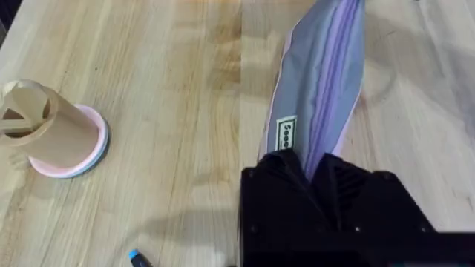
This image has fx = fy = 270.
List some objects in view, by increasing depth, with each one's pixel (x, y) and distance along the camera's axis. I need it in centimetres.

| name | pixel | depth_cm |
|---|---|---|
| wooden stick | [19, 125] | 22.6 |
| pink round coaster | [47, 170] | 26.3 |

